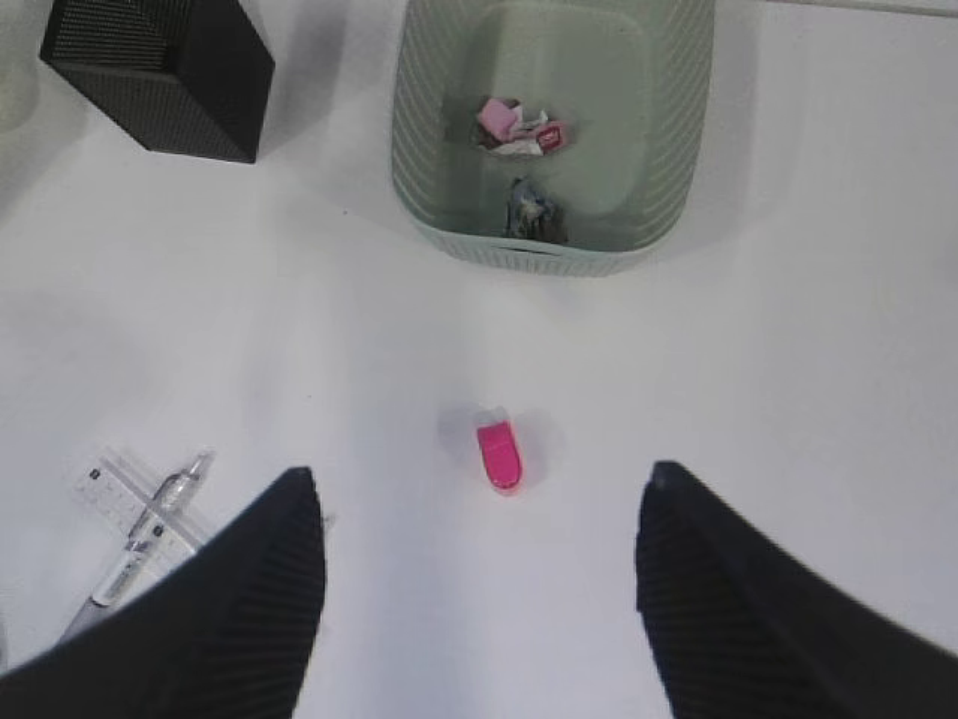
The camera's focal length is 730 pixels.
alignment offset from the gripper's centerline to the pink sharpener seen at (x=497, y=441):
1.6 cm right and 14.5 cm down
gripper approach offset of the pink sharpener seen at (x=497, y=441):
23.5 cm
